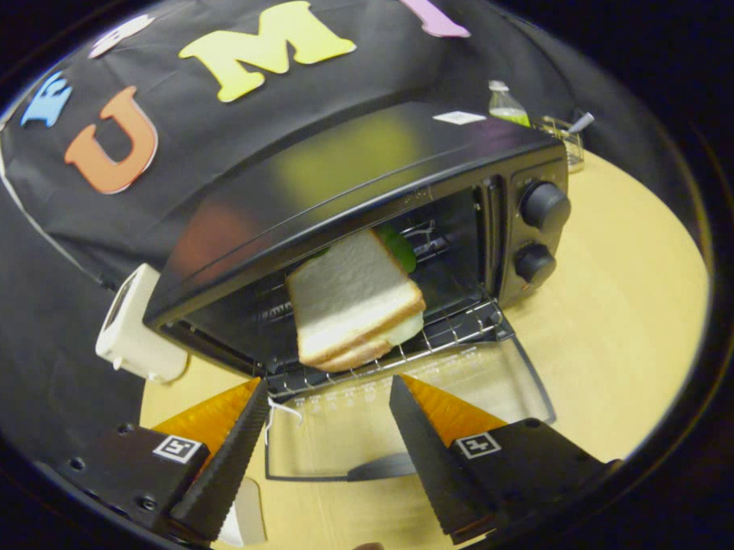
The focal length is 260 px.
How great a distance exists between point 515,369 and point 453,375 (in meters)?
0.061

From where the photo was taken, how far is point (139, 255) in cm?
56.9

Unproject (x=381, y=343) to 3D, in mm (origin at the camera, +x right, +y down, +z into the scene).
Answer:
(11, 58, 187)

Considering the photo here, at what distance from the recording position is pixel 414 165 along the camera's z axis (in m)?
0.125

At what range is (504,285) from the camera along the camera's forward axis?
19.7 cm

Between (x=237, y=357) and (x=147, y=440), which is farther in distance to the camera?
(x=237, y=357)

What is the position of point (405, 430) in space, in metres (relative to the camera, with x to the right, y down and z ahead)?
(0.023, 0.088, 0.109)

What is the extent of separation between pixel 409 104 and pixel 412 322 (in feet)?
0.907

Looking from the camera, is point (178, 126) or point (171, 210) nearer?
point (178, 126)

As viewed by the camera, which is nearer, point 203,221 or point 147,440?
point 147,440

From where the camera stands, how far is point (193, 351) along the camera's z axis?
0.518ft

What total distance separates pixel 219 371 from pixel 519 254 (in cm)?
41.2

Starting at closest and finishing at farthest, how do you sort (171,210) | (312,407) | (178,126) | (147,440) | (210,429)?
1. (147,440)
2. (210,429)
3. (312,407)
4. (178,126)
5. (171,210)

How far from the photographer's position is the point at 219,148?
1.552 ft

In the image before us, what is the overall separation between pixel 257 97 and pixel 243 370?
24.29 inches

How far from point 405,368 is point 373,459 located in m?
0.110

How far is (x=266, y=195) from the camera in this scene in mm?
173

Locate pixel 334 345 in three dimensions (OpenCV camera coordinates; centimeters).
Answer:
(-2.1, 5.5, 17.3)

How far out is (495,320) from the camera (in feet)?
0.668

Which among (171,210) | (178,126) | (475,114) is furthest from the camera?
(171,210)

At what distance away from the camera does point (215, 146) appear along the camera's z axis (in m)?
0.468

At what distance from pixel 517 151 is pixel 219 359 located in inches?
10.38

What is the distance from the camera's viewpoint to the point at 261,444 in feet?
0.738
